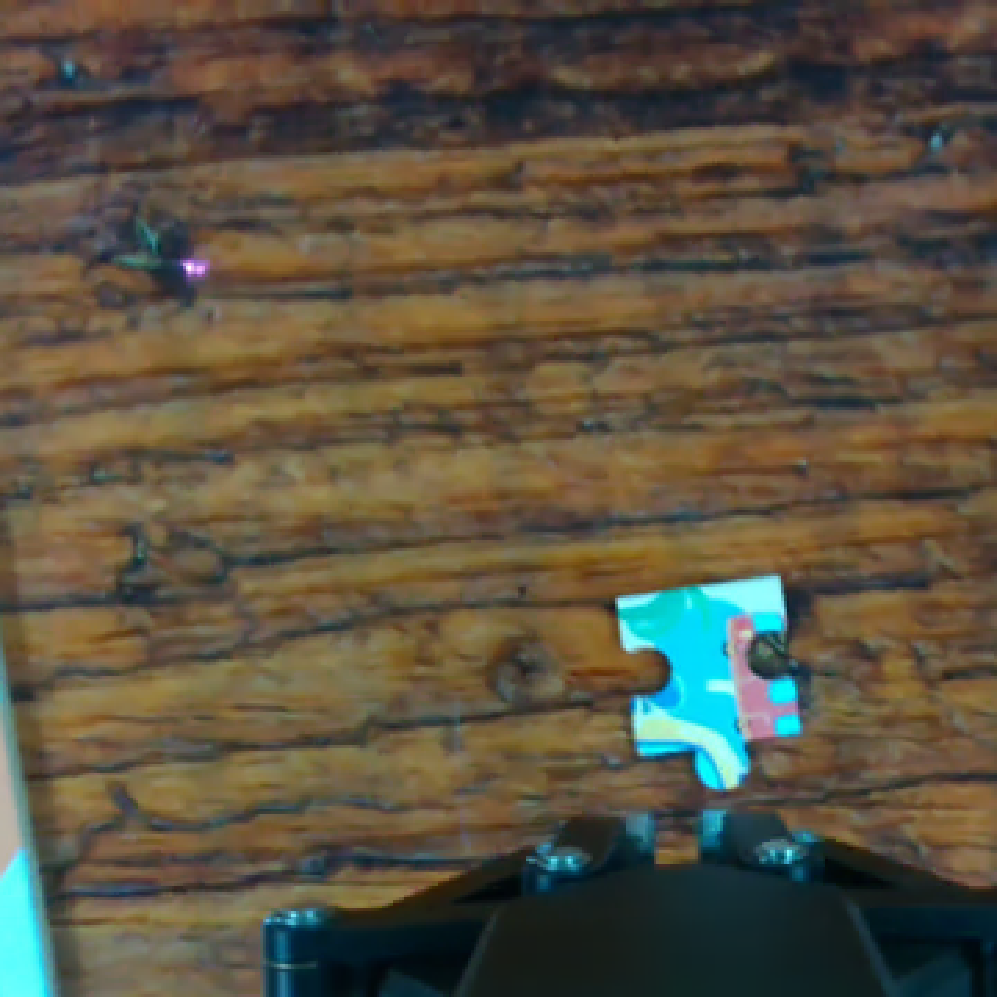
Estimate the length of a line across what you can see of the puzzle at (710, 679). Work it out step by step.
Actual size ≈ 5.1 cm
Edges: (699, 588), (725, 789)
Size in the image = √((725 - 699)² + (789 - 588)²) = 203 px
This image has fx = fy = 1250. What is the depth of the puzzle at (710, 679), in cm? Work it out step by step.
Distance = focal length × actual size / size in the image = 1250 × 5.1 / 203 = 31.4 cm
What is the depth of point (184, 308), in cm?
30.6
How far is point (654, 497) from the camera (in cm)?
31.2
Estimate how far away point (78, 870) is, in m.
0.312
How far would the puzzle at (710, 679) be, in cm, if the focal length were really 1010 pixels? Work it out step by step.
Distance = focal length × actual size / size in the image = 1010 × 5.1 / 203 = 25.4 cm
